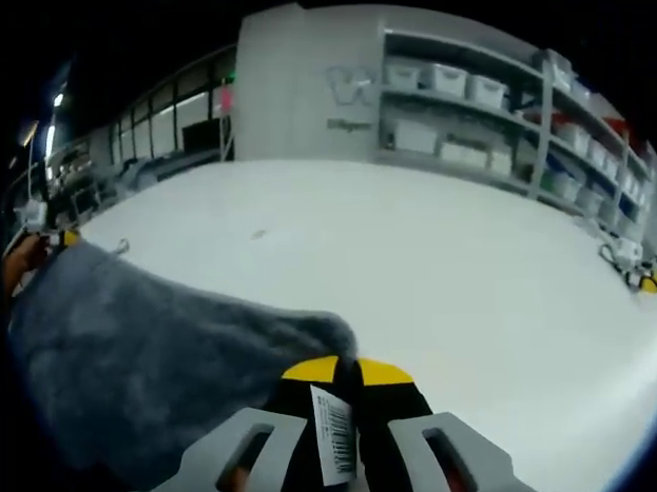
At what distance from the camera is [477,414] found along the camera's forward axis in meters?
0.078

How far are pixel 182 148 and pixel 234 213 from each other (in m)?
4.248

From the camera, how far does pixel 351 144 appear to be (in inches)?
89.10

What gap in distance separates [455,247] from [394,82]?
189.3 cm

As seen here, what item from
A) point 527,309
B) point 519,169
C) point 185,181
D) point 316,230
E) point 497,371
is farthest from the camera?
point 519,169

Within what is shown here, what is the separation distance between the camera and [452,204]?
38.9 centimetres

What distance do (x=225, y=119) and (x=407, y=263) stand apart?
8.973 ft

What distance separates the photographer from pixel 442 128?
1.889 metres

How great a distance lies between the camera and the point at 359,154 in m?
2.290

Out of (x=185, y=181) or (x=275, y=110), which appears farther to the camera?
(x=275, y=110)

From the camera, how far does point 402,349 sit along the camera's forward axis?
127mm

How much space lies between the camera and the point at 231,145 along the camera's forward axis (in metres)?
2.388

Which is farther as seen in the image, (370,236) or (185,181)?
(185,181)

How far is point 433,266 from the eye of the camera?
208 millimetres

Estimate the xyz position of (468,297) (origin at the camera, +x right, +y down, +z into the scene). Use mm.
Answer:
(123, 44, 165)

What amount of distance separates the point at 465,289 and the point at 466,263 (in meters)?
0.048

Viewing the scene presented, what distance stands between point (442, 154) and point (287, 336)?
2123mm

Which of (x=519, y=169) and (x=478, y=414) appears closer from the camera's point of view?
(x=478, y=414)

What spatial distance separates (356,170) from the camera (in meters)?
0.618

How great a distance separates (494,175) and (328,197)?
1.915 meters

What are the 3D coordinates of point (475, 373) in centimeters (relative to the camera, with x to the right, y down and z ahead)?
(9.3, 8.1, 10.3)

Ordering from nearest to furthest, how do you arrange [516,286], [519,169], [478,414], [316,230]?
1. [478,414]
2. [516,286]
3. [316,230]
4. [519,169]

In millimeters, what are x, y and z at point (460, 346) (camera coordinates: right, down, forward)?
(90, 69, 123)
